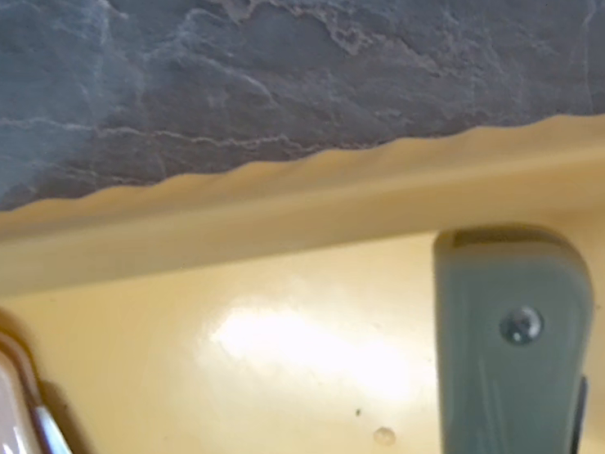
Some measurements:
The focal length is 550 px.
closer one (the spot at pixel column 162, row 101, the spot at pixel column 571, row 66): the spot at pixel column 571, row 66
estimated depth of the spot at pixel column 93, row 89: 14.2 centimeters
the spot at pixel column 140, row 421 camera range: 16.8 centimeters
